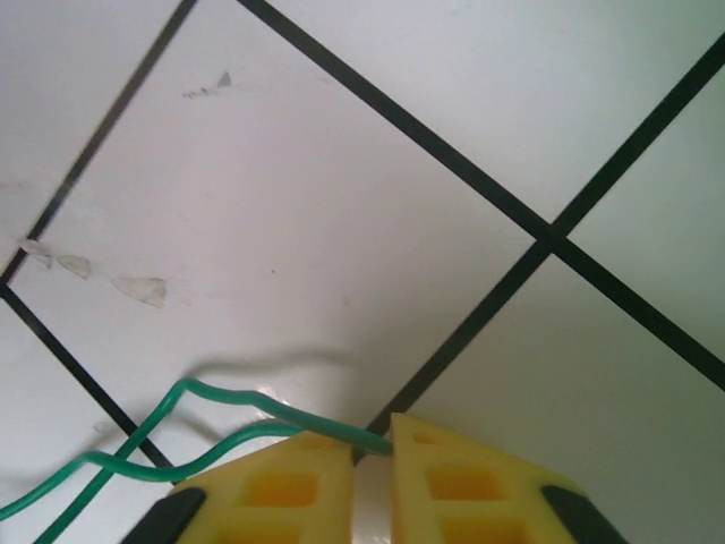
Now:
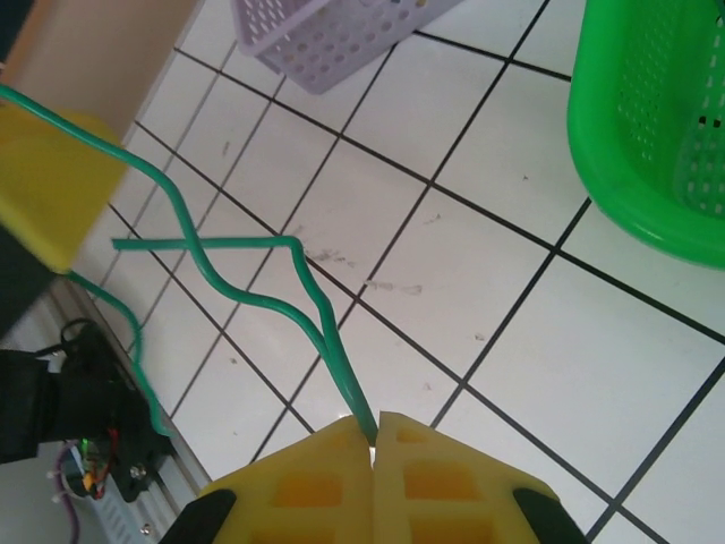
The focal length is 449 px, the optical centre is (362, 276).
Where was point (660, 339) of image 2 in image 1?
out of view
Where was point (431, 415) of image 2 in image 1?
out of view
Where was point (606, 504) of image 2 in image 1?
out of view
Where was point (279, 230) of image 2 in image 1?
out of view
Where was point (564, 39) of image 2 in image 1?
out of view
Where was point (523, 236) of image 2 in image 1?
[464, 179]
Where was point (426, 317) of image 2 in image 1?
[172, 372]
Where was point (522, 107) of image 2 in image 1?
out of view
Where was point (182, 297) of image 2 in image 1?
out of view
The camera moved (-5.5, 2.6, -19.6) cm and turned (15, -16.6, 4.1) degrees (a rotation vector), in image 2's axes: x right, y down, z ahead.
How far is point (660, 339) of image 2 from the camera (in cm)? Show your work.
Same point in image 1: out of view, so can't triangulate
Estimated depth ≈ 23.4 cm
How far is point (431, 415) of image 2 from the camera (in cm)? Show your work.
Same point in image 1: out of view, so can't triangulate
Estimated depth ≈ 28.9 cm
